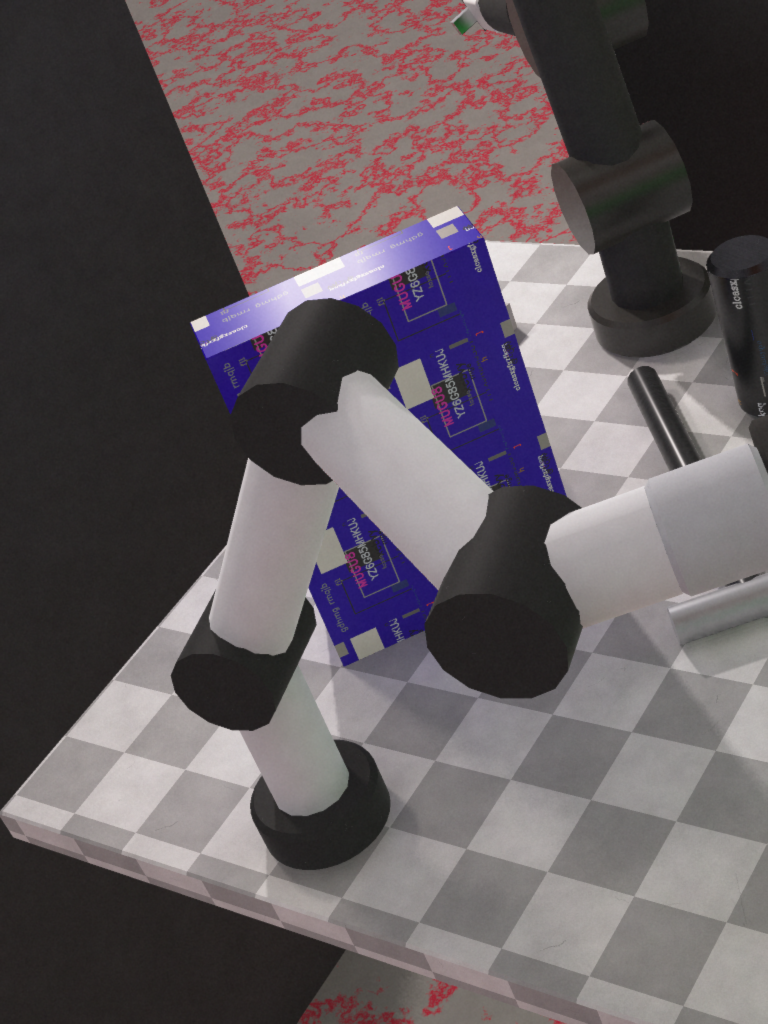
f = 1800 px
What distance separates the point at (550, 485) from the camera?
~1.25 m.
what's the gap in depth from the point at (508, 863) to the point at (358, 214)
~2.68 m.
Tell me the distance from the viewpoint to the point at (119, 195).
~1.78 m.
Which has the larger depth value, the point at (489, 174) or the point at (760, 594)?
The point at (489, 174).
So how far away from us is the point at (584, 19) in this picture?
~1.35 m.
